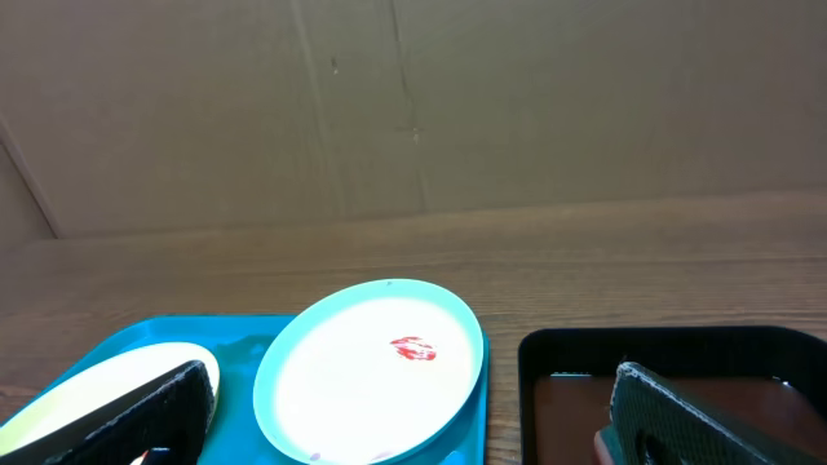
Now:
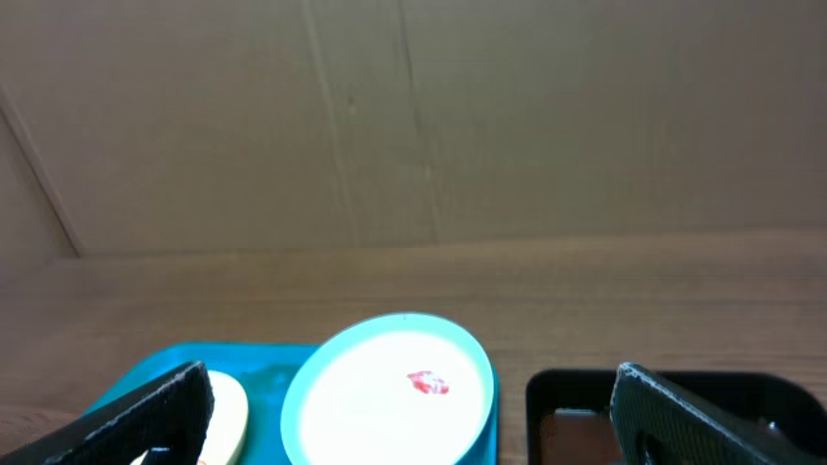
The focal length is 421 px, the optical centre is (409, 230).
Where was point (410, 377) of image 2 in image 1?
[394, 344]
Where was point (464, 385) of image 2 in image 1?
[452, 350]
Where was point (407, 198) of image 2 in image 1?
[395, 165]
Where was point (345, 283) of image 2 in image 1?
[330, 254]
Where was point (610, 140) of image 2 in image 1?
[607, 97]
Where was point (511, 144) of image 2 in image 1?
[502, 104]
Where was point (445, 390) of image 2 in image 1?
[431, 356]
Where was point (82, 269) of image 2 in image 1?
[57, 248]
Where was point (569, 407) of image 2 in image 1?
[565, 372]
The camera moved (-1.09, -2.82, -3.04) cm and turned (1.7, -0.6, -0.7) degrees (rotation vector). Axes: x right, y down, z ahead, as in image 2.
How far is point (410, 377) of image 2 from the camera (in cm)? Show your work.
In image 1: (394, 344)
Lens distortion: small
Without the rotation = (394, 344) rotated by (-1.7, 0.6, 0.7) degrees = (397, 357)
Shift in y = 357 - 377 = -20 px
Pixels from centre = 357 - 230 = 127 px
Depth = (focal length * move down - pixels from centre * move ahead) / shift = (421 * (-2.82) - 127 * (-3.04)) / (-20) = (-1187.22 - (-386.08)) / (-20) = -801.14 / (-20) = 40.1 cm
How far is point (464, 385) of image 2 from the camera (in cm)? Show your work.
In image 1: (452, 350)
Lens distortion: small
Without the rotation = (452, 350) rotated by (-1.7, 0.6, 0.7) degrees = (455, 364)
Shift in y = 364 - 385 = -21 px
Pixels from centre = 364 - 230 = 134 px
Depth = (focal length * move down - pixels from centre * move ahead) / shift = (421 * (-2.82) - 134 * (-3.04)) / (-21) = (-1187.22 - (-407.36)) / (-21) = -779.86 / (-21) = 37.1 cm
